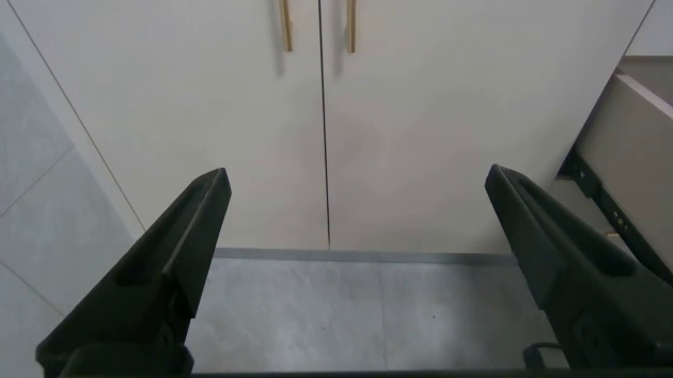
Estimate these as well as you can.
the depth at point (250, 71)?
approximately 0.506 m
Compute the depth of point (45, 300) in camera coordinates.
approximately 0.544 m
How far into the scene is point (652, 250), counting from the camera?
approximately 0.456 m
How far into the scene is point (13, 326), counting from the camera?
approximately 0.491 m
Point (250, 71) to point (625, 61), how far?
approximately 0.540 m
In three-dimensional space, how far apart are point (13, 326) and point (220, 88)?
approximately 0.457 m
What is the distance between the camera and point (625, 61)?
approximately 0.498 m
